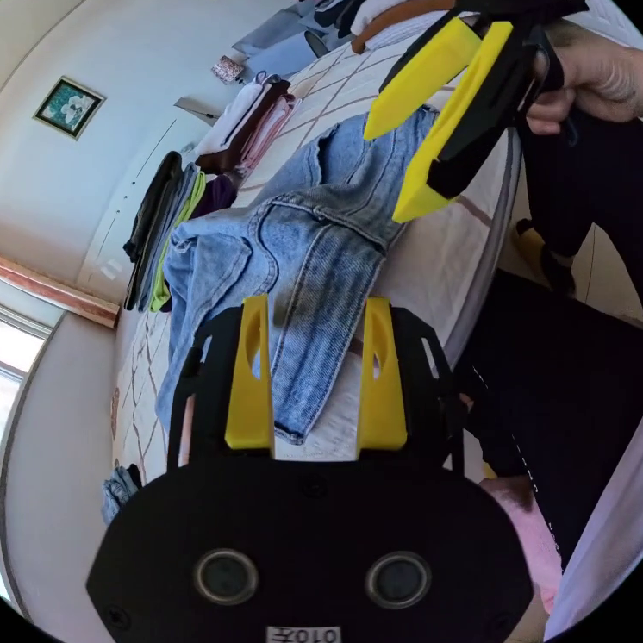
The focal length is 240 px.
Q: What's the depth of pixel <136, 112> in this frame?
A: Close to 121 centimetres.
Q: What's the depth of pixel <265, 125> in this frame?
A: Close to 50 centimetres.
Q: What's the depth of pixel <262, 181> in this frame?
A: Close to 44 centimetres.
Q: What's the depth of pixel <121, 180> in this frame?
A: Close to 145 centimetres.
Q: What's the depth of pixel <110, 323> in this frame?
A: Close to 166 centimetres.
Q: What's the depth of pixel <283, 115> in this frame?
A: Close to 51 centimetres.
